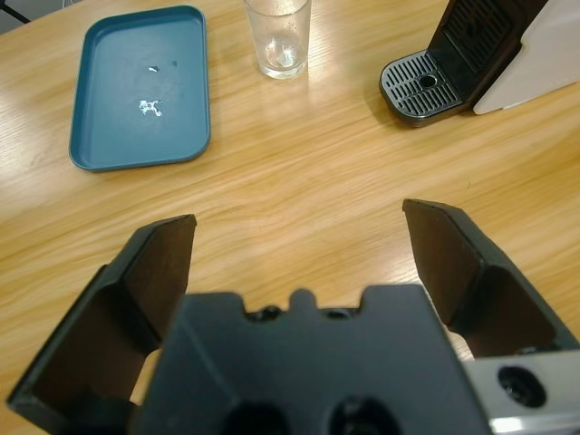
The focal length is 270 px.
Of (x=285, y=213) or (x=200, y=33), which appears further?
(x=200, y=33)

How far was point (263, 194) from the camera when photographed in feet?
1.019

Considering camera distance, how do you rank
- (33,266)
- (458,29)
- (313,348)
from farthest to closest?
1. (33,266)
2. (458,29)
3. (313,348)

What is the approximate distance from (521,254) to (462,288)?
28.2cm

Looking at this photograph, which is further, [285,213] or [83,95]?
[83,95]

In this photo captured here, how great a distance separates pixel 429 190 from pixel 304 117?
0.172m

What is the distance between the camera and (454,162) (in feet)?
1.028

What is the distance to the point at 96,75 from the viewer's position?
35.3 cm

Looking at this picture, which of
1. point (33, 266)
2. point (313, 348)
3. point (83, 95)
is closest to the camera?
point (313, 348)

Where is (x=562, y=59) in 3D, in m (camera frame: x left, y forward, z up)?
(-0.274, 0.262, 0.181)

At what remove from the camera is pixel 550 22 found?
20.2 cm

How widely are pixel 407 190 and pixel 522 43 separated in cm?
15.8

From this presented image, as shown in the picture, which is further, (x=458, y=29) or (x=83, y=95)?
(x=83, y=95)

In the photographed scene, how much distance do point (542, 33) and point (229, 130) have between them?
313 mm

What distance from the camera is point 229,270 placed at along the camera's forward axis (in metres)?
0.290

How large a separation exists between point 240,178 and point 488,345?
285 mm

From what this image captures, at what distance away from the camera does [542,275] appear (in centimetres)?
28.0

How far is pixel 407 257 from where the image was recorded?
0.947 ft

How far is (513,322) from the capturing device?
2.68 inches

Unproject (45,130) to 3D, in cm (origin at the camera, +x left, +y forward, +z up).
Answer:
(32.0, 33.7, 13.3)

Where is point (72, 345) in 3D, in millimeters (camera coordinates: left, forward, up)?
(51, 60, -25)

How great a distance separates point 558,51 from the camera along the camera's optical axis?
0.246 metres

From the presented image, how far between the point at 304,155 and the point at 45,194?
0.312m
